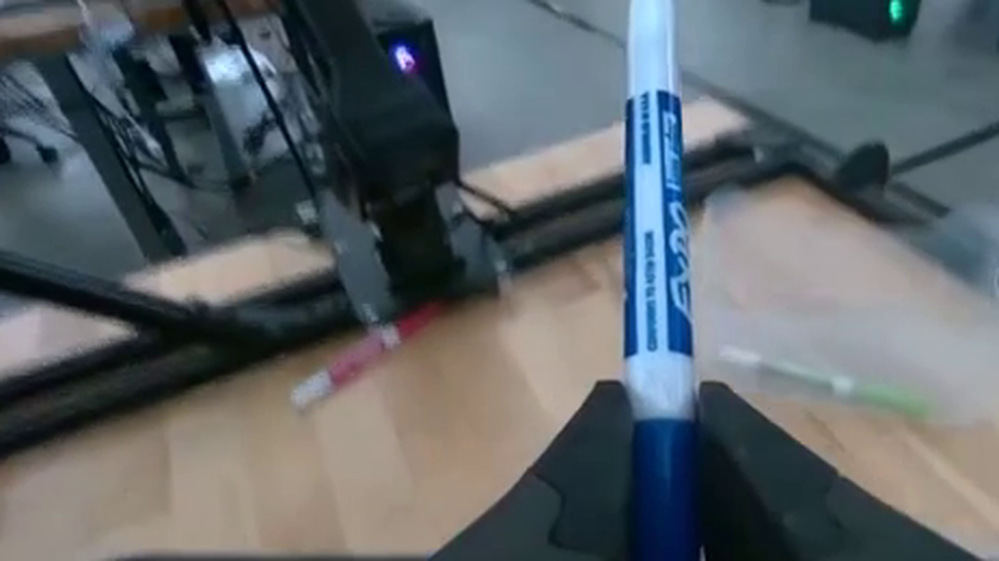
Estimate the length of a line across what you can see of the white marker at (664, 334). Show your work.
Actual size: about 1.1 cm
Endpoints: (624, 335), (691, 334)
Size in the image = sqrt((691 - 624)^2 + (335 - 334)^2) = 67 px
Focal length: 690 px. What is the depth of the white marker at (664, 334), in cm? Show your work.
Depth = focal length * actual size / size in the image = 690 * 1.1 / 67 = 11.3 cm
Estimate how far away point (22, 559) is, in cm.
41.4
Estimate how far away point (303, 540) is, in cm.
40.9
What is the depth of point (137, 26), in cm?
153.3
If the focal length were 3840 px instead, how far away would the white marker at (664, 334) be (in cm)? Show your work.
Depth = focal length * actual size / size in the image = 3840 * 1.1 / 67 = 63.0 cm
